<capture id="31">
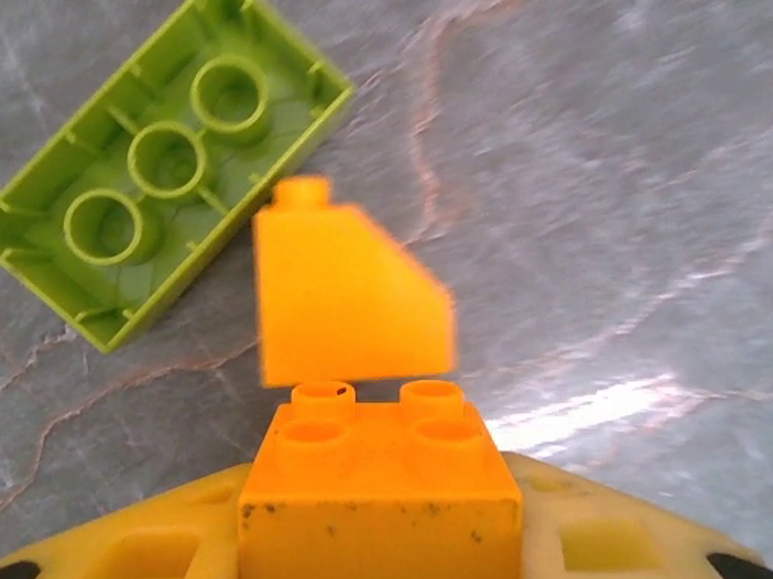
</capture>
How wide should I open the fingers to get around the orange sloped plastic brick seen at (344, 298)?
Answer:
3.0 cm
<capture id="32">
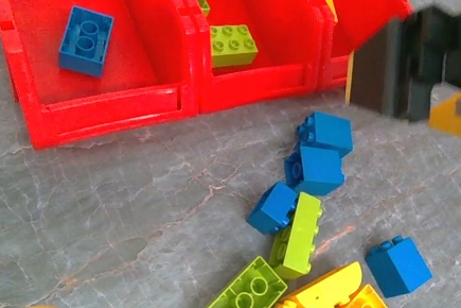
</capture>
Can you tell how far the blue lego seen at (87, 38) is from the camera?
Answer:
32.3 cm
